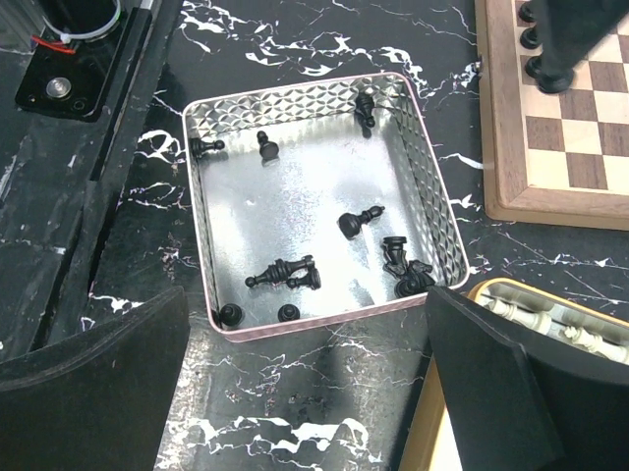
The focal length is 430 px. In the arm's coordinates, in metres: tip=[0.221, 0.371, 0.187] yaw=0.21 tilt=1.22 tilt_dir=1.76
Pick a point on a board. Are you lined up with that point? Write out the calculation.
Board: pixel (606, 152)
Going straight down, the gripper lands at: (295, 344)
Offset right in the image ≈ 0.245 m
Offset up in the image ≈ 0.144 m
Image right, in the arm's axes = (cos(yaw), sin(yaw)) = (cos(0.21), sin(0.21)) = (0.978, 0.208)
Image up, in the arm's axes = (-sin(yaw), cos(yaw)) = (-0.208, 0.978)
Move = offset right × image right + offset up × image up = 0.245 × (0.978, 0.208) + 0.144 × (-0.208, 0.978) = (0.210, 0.192) m
Target = tip + move = (0.221, 0.371) + (0.210, 0.192) = (0.431, 0.563) m
Distance to move = √(0.210² + 0.192²) = 0.285 m
Lined up (within 0.02 m)? 0.285 ≥ 0.02, so no
